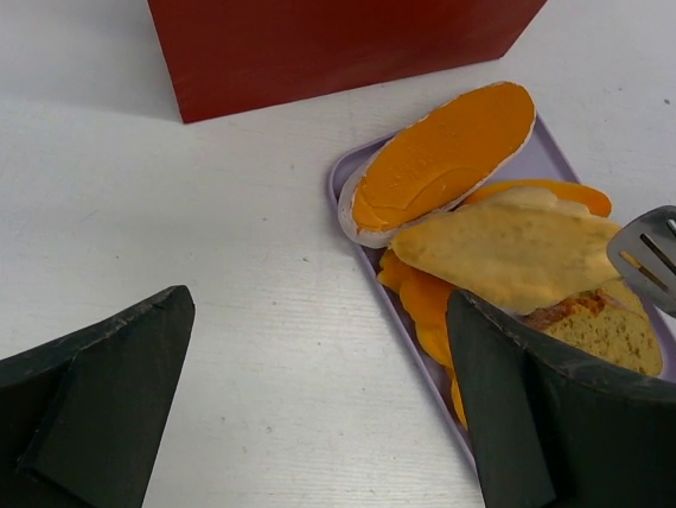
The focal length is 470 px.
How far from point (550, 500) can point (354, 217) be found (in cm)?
27.5

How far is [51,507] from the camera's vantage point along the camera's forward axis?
0.264 ft

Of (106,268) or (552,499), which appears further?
(106,268)

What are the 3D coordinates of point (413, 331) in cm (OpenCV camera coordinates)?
(6.0, 6.2, 37.6)

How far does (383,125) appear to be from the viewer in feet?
1.39

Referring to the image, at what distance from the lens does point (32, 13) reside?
1.271 feet

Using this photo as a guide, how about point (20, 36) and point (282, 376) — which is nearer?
point (282, 376)

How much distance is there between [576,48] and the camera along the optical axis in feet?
1.59

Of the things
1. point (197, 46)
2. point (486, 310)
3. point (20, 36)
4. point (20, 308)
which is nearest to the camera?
point (486, 310)

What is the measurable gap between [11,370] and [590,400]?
9.3 centimetres

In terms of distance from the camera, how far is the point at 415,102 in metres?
0.43

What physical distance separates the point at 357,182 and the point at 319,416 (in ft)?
0.59

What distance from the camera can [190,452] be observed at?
0.33 metres

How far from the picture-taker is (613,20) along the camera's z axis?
504 mm

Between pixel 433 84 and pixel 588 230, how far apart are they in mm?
223

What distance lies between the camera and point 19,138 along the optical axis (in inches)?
14.23

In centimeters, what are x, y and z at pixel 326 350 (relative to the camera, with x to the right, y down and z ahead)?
(-0.9, 7.5, 36.6)

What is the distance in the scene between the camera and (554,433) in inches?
3.05

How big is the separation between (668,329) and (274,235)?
14.29 inches

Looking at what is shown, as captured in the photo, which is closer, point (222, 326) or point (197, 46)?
point (197, 46)

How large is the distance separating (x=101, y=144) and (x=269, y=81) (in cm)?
14.6

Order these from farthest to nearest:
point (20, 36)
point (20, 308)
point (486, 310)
1. point (20, 36)
2. point (20, 308)
3. point (486, 310)

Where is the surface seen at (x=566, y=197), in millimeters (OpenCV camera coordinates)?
(180, -45, 367)
